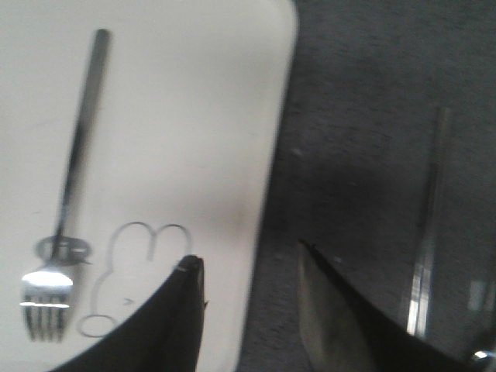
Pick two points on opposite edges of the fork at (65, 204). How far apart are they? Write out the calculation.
Physical span ≈ 18.6 cm
Endpoints: (35, 340), (105, 30)
Span in pixels = √((105 − 35)² + (340 − 30)²) = 318 px
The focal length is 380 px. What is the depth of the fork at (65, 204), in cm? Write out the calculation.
Distance = focal length × physical span ÷ span in pixels = 380 × 18.6 ÷ 318 = 22.2 cm
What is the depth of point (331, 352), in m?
0.08
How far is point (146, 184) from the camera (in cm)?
23.2
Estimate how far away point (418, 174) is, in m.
0.26
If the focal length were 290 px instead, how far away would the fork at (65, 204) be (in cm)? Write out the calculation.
Distance = focal length × physical span ÷ span in pixels = 290 × 18.6 ÷ 318 = 17.0 cm
